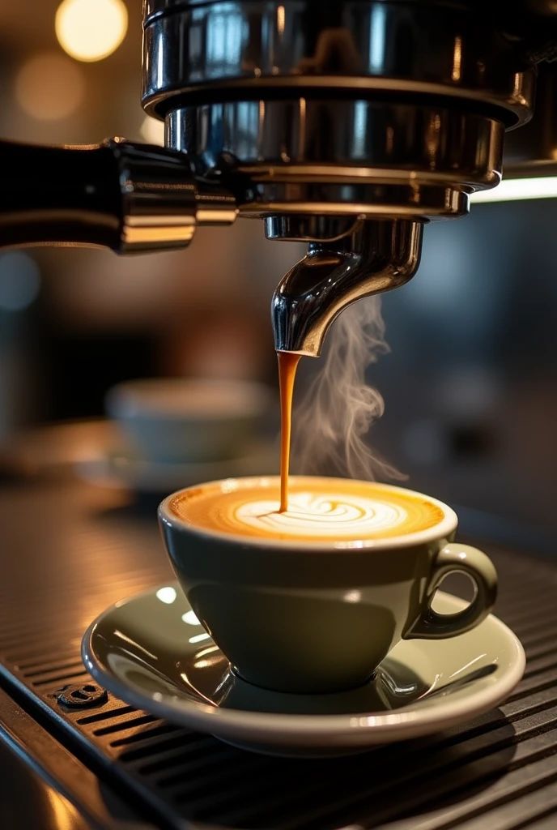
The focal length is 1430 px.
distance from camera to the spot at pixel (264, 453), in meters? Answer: 0.893 meters
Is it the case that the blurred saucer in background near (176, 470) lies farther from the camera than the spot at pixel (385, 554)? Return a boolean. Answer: True
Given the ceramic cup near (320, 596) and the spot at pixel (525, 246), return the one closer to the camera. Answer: The ceramic cup near (320, 596)
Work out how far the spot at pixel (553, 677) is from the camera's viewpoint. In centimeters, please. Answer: 50.0 centimeters
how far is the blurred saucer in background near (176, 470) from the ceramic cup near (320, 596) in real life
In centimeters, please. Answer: 39.8 centimeters
